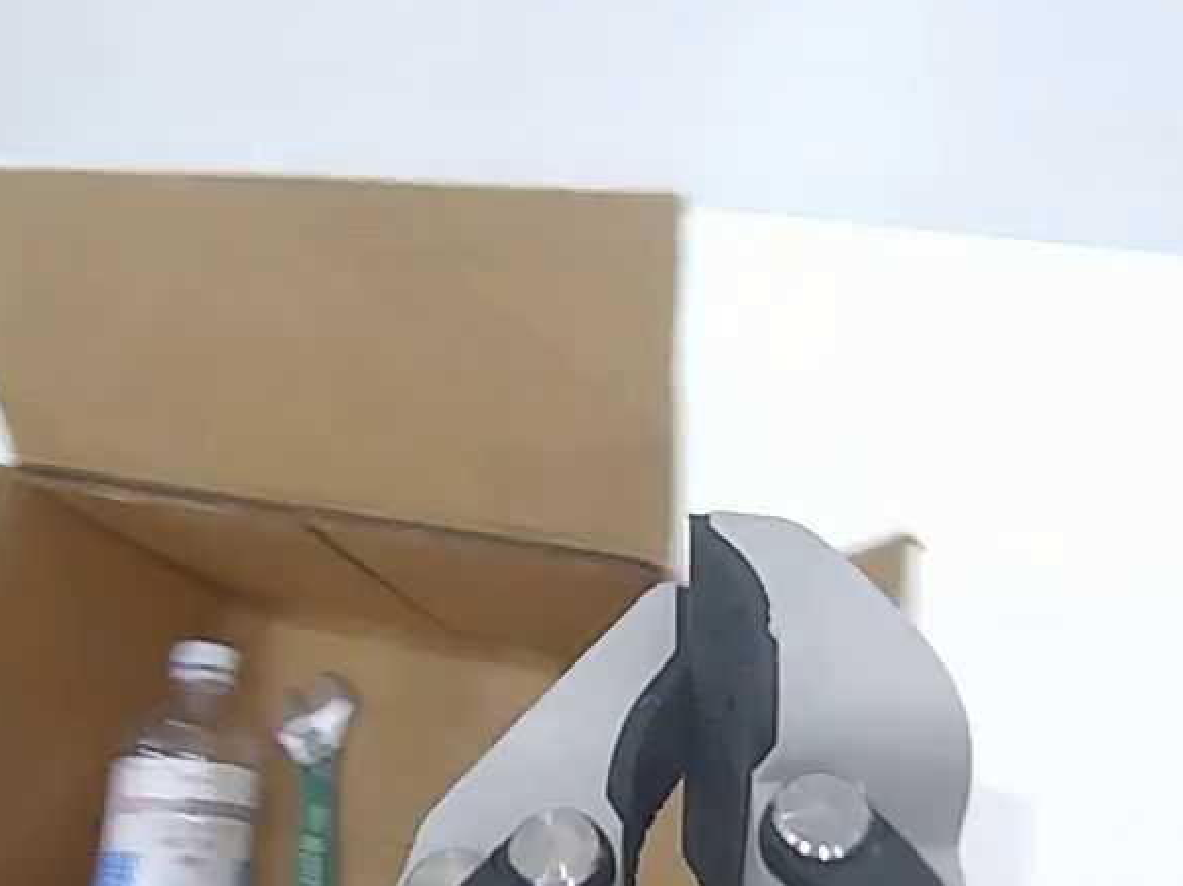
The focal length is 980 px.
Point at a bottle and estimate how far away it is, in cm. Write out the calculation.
Position in the image: (181, 797)
Endpoints: (105, 824), (251, 838)
Span in the image = √((251 - 105)² + (838 - 824)²) = 147 px
Actual span ≈ 6.5 cm
Depth = focal length · actual span / span in the image = 980 · 6.5 / 147 = 43.3 cm
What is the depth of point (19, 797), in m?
0.436
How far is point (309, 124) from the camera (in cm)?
153.5
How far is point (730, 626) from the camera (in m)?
0.112
